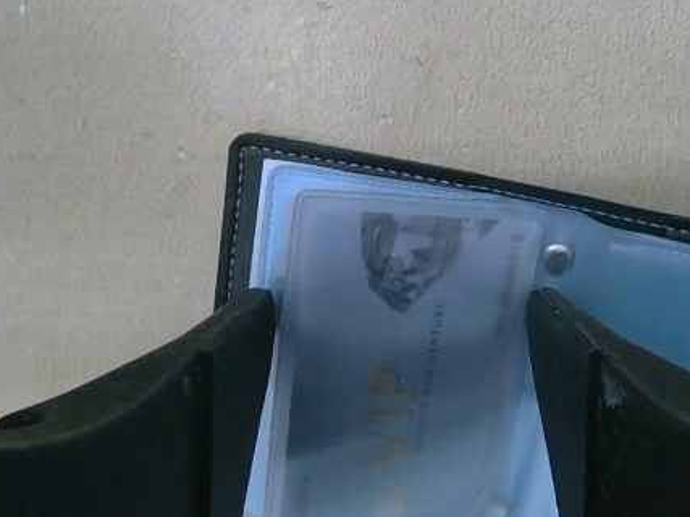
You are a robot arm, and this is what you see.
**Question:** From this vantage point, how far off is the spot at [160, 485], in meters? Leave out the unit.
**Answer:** 0.086

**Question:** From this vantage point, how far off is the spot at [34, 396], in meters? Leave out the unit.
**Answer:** 0.195

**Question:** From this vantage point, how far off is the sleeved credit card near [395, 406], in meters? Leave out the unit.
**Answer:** 0.143

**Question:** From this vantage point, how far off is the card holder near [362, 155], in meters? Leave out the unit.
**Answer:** 0.149

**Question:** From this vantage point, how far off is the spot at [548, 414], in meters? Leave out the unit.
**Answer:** 0.130

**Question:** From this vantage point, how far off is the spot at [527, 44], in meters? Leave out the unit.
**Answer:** 0.134

